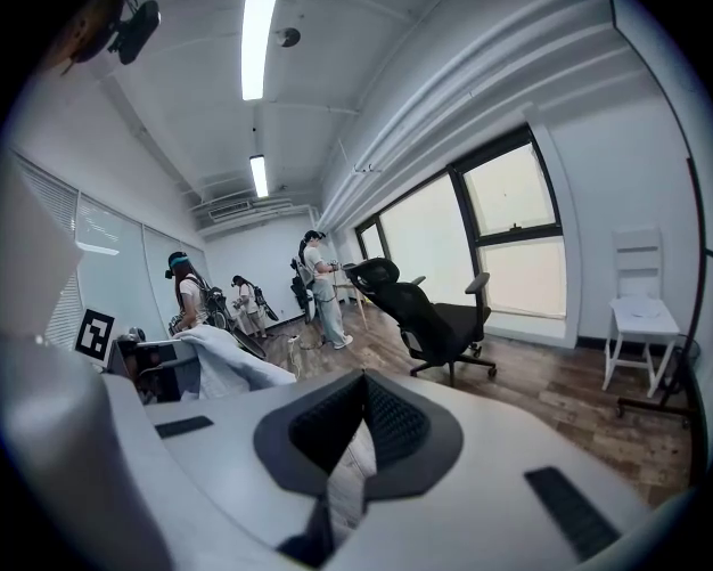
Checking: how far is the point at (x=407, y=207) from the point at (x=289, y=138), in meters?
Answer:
2.196 meters
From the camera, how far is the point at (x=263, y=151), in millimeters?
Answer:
2178 millimeters
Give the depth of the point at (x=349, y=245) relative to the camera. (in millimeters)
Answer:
3723 millimeters
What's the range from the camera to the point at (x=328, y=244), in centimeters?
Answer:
431.3 centimeters
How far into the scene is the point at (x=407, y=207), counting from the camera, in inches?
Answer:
91.1 inches
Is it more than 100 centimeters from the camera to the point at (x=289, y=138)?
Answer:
yes
